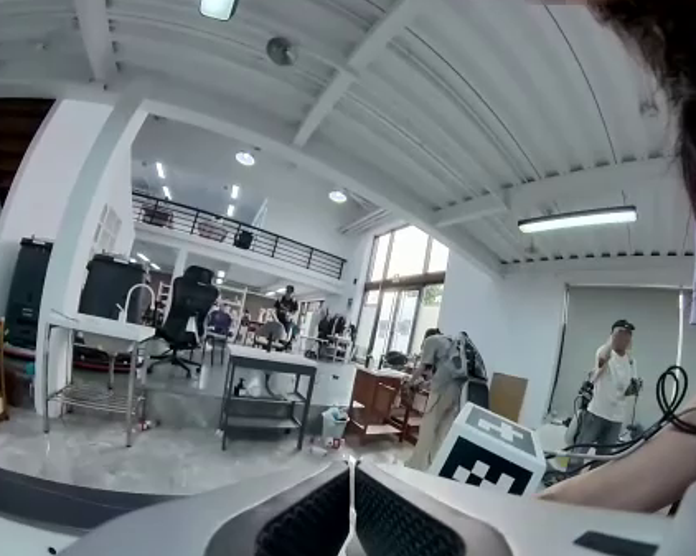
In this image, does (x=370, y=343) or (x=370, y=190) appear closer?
(x=370, y=190)

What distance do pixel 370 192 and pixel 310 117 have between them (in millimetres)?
983

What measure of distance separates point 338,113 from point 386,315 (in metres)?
4.03

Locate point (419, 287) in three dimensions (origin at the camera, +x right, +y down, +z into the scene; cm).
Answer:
(151.0, 18.1, 519.2)

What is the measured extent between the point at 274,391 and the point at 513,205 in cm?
291.5

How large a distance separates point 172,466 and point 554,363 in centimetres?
455.9

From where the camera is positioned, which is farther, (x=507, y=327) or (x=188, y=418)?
(x=507, y=327)

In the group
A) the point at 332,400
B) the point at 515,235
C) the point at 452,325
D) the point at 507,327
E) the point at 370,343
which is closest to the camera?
the point at 332,400

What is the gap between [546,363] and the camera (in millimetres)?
2961

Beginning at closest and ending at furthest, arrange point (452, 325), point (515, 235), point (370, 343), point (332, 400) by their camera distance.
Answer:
point (332, 400), point (515, 235), point (452, 325), point (370, 343)

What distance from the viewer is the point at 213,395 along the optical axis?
1863 mm

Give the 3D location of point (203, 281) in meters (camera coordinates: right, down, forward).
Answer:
(-1.458, -0.015, 2.366)

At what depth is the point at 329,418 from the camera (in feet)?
6.89

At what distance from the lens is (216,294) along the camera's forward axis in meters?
2.47

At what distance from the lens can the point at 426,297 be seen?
16.740 feet

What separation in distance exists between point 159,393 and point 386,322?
437.0cm

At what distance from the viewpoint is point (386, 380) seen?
2322 millimetres

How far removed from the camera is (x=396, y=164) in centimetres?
255.2

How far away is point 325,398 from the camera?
2.50 meters

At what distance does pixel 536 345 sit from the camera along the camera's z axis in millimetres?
3177

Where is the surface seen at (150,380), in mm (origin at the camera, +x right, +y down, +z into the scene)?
(-1783, 822, 1765)

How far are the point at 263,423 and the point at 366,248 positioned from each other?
4275 millimetres

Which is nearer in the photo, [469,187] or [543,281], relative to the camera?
[469,187]
